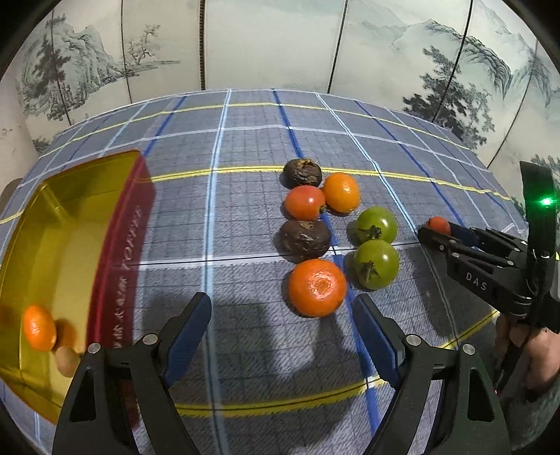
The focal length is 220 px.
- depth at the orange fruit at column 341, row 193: 18.1 centimetres.
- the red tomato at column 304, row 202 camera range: 17.1 centimetres.
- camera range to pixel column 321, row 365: 12.1 centimetres.
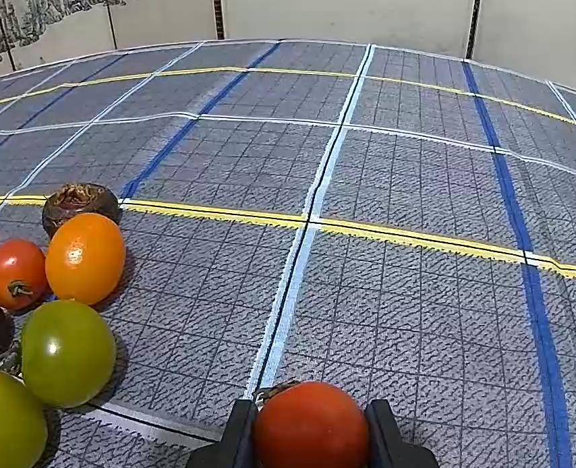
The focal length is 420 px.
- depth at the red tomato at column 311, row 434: 9.2 centimetres.
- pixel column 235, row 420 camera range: 10.0 centimetres.
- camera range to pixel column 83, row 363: 11.3 centimetres.
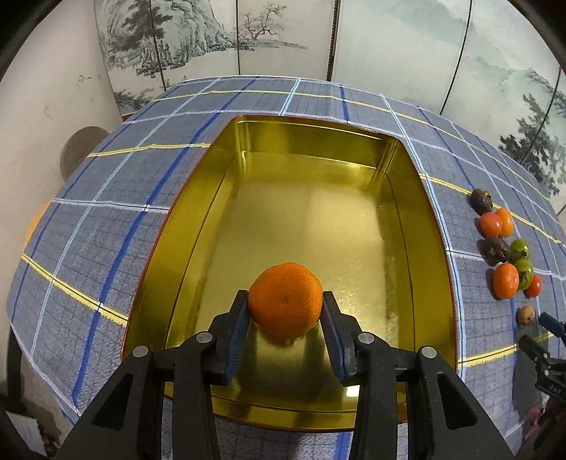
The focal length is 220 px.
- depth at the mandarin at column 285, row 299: 10.1 centimetres.
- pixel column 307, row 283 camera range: 10.5 centimetres.
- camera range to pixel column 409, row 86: 58.4 centimetres.
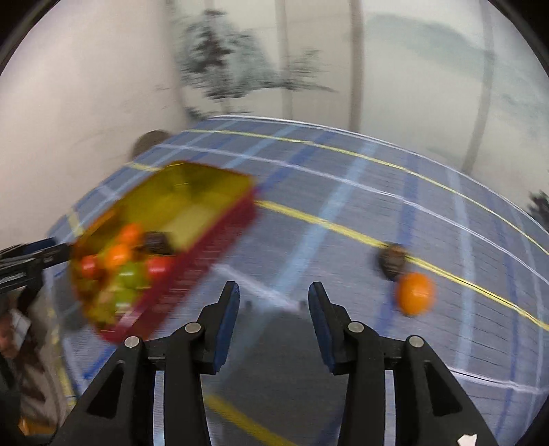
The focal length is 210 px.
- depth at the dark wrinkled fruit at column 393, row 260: 17.6 centimetres.
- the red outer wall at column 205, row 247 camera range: 18.9 centimetres.
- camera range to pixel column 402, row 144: 65.2 centimetres.
